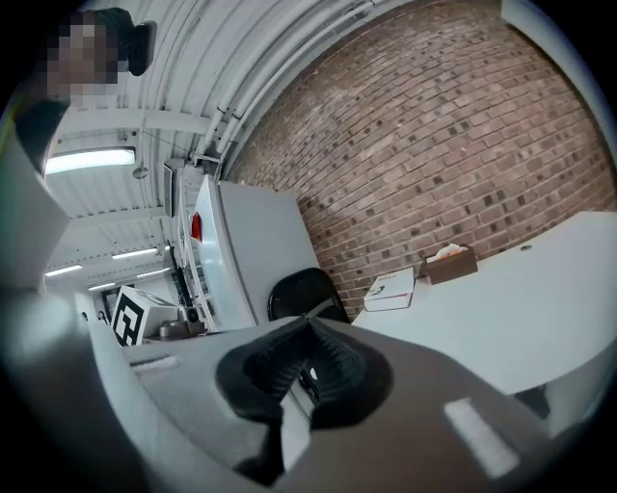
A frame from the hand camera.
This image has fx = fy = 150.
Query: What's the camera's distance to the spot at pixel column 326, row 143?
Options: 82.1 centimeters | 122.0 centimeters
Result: 82.1 centimeters
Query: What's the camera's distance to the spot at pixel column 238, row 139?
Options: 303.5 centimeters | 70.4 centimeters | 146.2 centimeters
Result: 146.2 centimeters
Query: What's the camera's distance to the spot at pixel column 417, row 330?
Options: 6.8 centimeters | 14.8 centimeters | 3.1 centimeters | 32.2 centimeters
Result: 32.2 centimeters
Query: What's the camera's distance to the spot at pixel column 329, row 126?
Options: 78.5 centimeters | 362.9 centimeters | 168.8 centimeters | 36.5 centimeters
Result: 78.5 centimeters
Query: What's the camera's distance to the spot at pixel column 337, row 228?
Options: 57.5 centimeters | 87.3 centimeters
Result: 87.3 centimeters
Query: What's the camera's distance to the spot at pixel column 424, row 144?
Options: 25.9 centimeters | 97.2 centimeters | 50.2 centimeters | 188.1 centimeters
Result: 50.2 centimeters
